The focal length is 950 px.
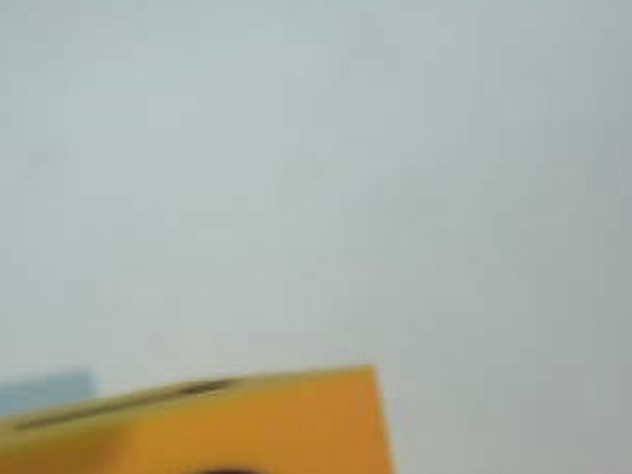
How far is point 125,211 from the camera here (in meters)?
0.27

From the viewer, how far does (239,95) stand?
286mm

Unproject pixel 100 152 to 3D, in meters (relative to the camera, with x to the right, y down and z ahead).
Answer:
(-0.061, -0.024, 0.269)

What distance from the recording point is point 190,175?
27.4 centimetres

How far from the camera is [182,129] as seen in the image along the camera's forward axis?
10.94 inches

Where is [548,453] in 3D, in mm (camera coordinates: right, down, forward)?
(67, 63, 280)

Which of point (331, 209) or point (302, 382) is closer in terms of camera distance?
point (302, 382)

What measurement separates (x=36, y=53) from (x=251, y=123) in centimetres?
6.4

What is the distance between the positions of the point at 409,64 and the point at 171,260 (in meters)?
0.10

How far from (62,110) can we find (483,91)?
13.0 cm

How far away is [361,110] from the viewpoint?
29.5 centimetres

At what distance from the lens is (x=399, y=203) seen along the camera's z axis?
290 millimetres

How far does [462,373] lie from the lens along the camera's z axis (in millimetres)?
280

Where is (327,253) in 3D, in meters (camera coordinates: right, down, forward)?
(0.003, 0.005, 0.279)

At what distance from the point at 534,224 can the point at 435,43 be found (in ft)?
0.21

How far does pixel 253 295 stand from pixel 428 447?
66 mm

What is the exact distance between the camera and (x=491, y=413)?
279 mm

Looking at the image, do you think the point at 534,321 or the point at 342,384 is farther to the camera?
the point at 534,321

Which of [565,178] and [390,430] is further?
[565,178]

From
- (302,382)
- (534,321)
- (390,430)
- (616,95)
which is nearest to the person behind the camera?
(302,382)

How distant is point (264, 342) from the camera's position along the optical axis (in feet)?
0.87

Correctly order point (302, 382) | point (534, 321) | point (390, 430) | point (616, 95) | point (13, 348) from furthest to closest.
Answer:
point (616, 95)
point (534, 321)
point (390, 430)
point (13, 348)
point (302, 382)

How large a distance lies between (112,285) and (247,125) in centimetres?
6.3
